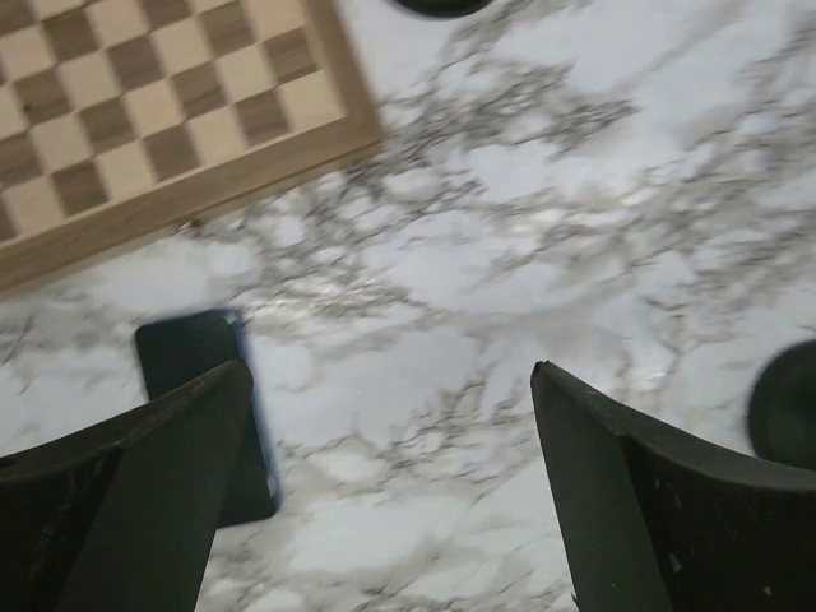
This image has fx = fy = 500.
Give me the fingertip distance to the phone at pixel (182, 347).
(a) 12 cm
(b) 3 cm
(c) 6 cm
(d) 23 cm
d
